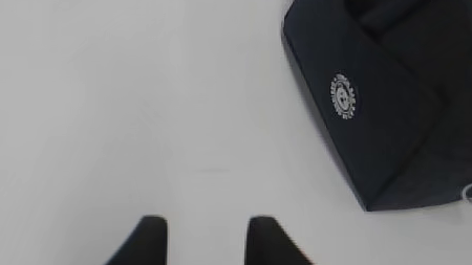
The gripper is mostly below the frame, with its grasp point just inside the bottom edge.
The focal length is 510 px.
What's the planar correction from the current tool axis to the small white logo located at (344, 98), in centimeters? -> right by 10.6 and down by 5.9
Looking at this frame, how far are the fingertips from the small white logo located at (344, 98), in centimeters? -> 28.6
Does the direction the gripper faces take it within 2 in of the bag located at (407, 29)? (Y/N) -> N
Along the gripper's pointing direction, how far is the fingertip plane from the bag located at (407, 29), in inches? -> 8.3
